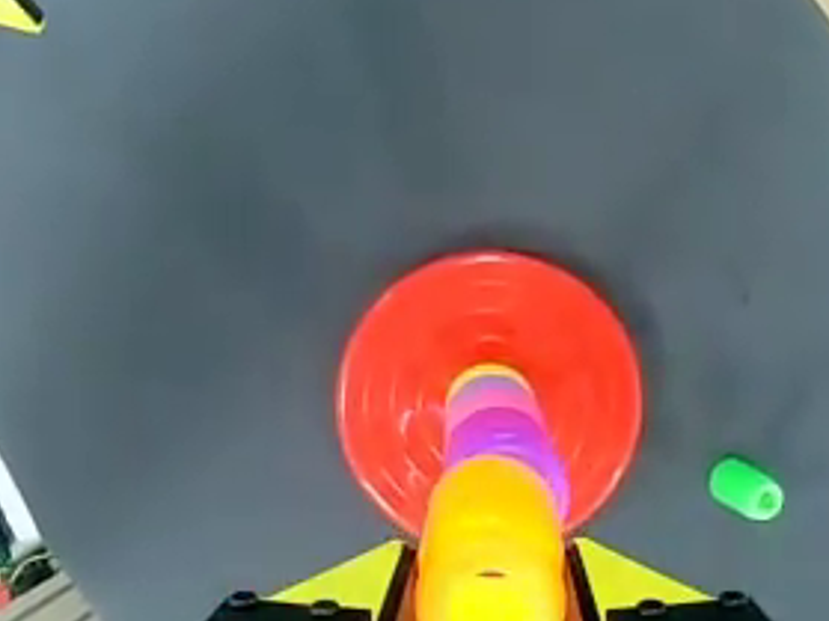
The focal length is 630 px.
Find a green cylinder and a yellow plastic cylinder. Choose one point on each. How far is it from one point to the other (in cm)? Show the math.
Green cylinder: at (741, 488), depth ≈ 33.4 cm
Yellow plastic cylinder: at (491, 563), depth ≈ 10.5 cm
Offset across the image ≈ 14.5 cm
Depth offset = 33.4 - 10.5 = 22.9 cm
Distance = √(offset across the image² + depth offset²) = √(14.5² + 22.9²) = 27.1 cm
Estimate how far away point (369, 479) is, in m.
0.334
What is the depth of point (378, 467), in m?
0.334
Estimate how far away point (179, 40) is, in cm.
34.9
